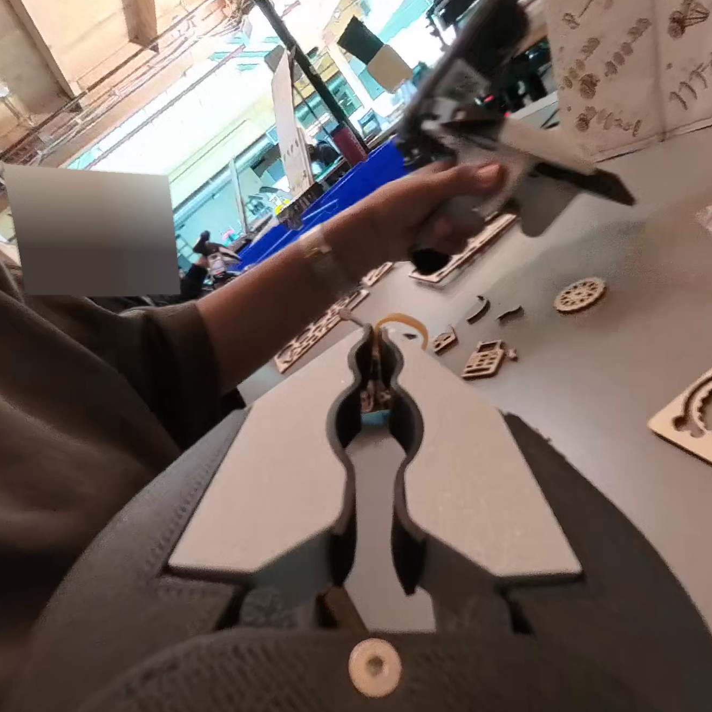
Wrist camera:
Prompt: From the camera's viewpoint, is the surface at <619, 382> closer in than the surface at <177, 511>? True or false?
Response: False.

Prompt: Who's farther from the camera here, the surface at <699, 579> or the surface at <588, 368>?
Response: The surface at <588, 368>.

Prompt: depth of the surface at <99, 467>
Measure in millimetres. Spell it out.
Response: Two hundred eighty-nine millimetres.

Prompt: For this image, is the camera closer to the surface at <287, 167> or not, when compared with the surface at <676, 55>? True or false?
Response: False.

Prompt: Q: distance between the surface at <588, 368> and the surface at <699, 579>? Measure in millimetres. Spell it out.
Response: One hundred twenty millimetres.

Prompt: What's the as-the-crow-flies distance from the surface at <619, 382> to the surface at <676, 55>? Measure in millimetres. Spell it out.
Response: Three hundred ten millimetres.

